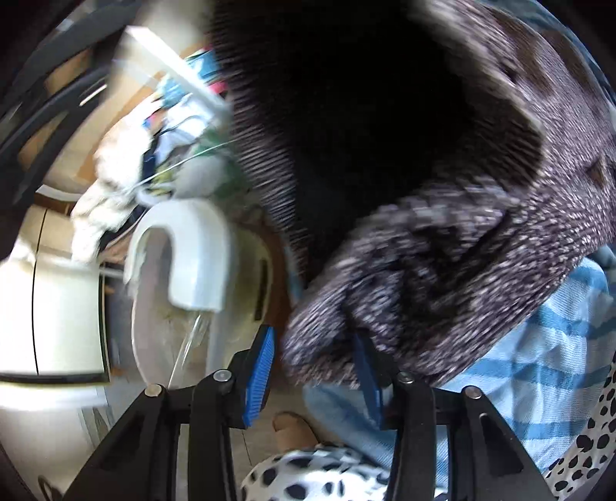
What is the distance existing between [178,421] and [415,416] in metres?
0.07

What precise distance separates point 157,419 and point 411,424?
7.3 cm

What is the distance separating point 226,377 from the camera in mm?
72

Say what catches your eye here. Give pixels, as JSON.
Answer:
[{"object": "white plastic appliance", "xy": [184, 251]}]

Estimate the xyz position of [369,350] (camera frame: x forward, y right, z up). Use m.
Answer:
(0.094, 0.025, -0.035)

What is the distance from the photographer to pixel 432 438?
0.05m

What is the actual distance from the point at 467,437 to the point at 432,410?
0.053ft

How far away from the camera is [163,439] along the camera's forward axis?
0.04 meters

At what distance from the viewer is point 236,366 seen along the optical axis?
8.2 centimetres

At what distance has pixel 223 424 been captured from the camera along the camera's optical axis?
0.05 metres

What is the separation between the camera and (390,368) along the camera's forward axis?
0.265 ft

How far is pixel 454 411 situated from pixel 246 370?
0.247ft

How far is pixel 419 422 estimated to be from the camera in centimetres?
5.2

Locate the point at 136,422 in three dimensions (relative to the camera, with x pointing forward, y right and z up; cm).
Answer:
(4.5, -5.2, -4.7)

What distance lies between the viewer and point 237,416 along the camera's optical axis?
0.06 metres
